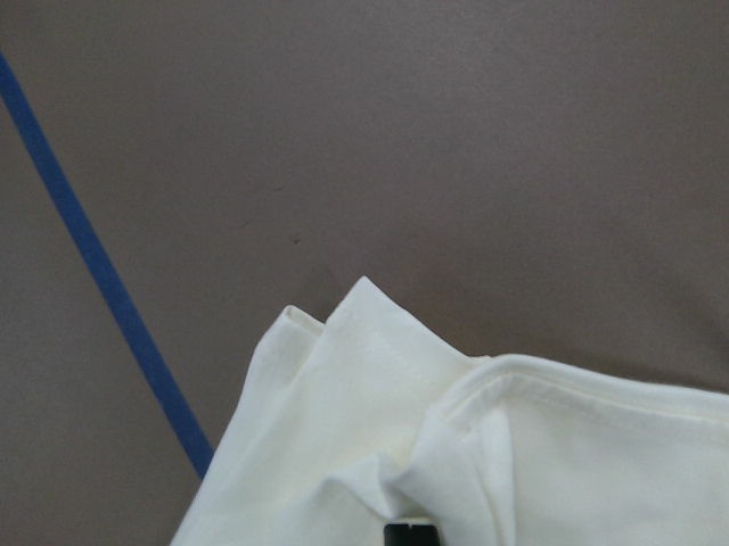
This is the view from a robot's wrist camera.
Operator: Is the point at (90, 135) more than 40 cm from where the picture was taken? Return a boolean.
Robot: false
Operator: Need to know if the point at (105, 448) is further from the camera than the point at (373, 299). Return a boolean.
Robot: true
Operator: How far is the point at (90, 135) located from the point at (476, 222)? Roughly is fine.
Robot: 17 cm
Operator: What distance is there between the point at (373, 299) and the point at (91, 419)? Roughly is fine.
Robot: 13 cm
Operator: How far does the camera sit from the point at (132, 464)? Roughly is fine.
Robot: 21 cm
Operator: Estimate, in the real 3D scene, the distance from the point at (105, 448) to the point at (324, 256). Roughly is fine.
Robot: 12 cm
